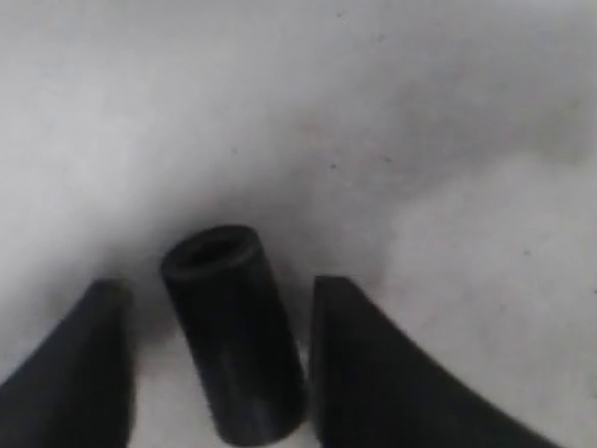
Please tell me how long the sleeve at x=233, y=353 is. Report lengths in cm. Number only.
3.8
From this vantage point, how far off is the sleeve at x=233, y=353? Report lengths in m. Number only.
0.108
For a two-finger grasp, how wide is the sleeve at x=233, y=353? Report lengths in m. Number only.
0.018
